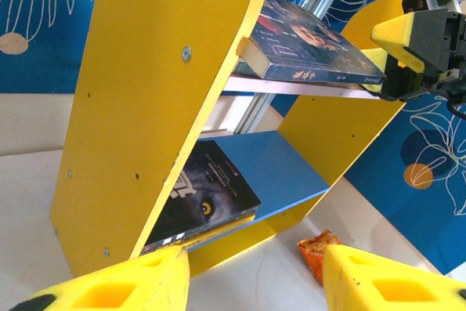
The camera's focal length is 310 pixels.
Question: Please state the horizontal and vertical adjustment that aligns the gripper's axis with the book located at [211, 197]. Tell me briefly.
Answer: It's 6.0 cm to the left and 18.5 cm down.

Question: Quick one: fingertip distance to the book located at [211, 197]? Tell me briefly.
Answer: Estimated at 35.3 cm.

